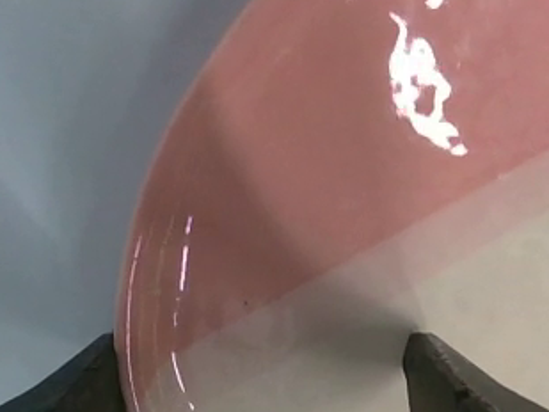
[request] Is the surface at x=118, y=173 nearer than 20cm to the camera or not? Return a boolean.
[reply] true
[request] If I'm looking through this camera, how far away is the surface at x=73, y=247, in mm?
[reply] 137mm
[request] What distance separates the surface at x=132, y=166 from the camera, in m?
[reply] 0.131m
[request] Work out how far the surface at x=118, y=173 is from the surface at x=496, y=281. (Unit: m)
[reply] 0.080m
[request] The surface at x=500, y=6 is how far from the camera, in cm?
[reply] 12.1cm
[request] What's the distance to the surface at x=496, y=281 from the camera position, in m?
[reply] 0.145m
